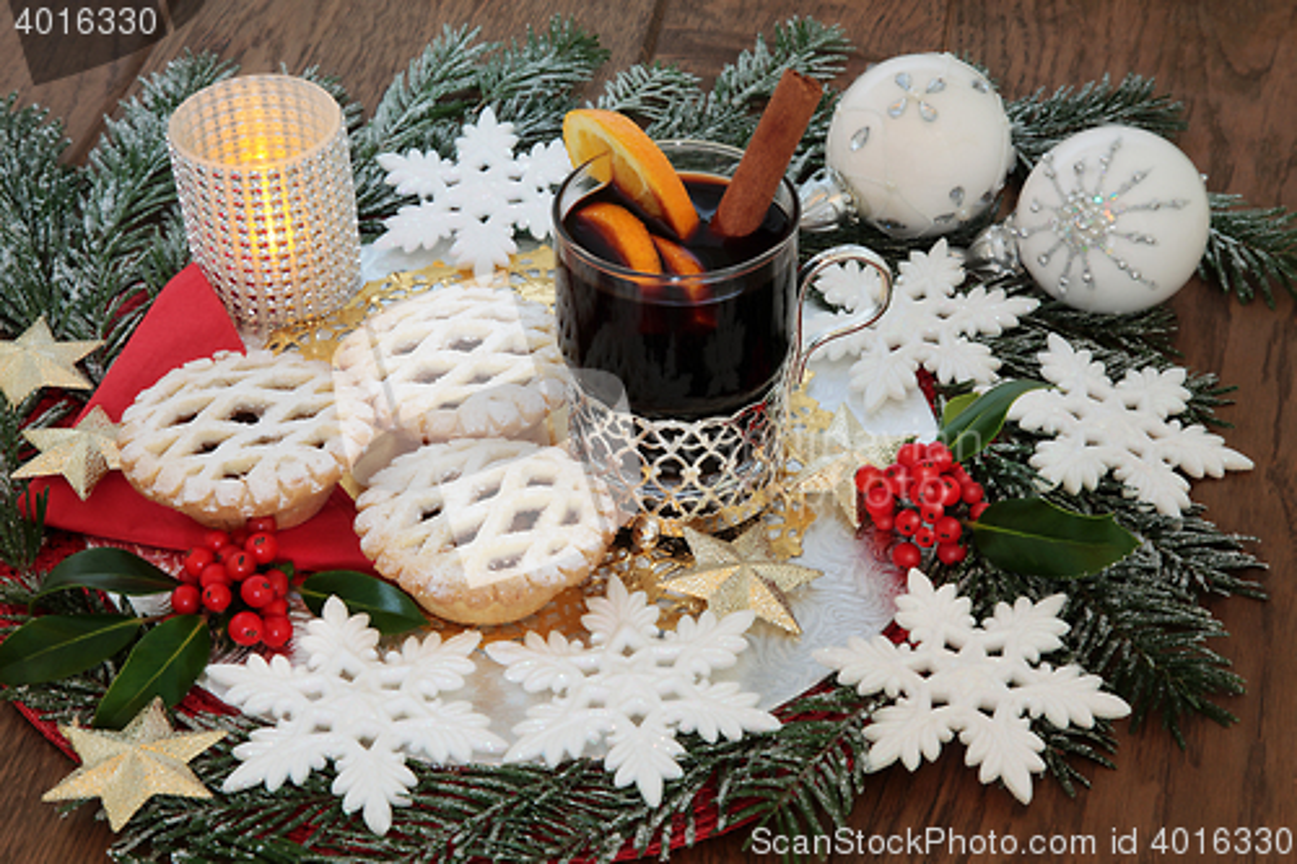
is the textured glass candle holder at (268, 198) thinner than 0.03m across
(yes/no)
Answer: No
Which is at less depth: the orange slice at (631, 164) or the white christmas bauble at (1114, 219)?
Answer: orange slice
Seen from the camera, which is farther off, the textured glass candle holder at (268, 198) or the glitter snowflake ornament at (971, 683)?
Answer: textured glass candle holder
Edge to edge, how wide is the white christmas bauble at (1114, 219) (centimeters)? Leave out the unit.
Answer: 6.9
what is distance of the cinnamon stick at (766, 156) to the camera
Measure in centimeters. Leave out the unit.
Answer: 56.4
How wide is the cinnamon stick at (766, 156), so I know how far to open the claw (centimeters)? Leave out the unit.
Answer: 1.3
